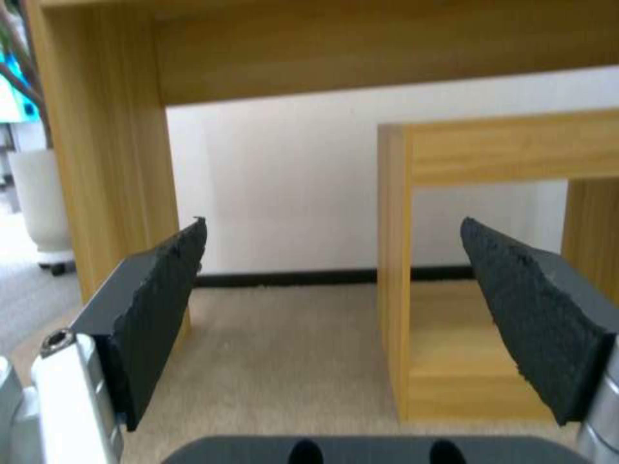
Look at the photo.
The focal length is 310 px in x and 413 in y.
Which is closer to where the photo was taken from, the surface at (430, 233) or the surface at (363, 382)?
=> the surface at (363, 382)
How far does the camera sit from the surface at (58, 251)?
=> 1519 mm
At what distance from the camera does the surface at (374, 51) appear?
=> 804 mm
Give me the depth of the surface at (325, 207).
=> 1210 mm
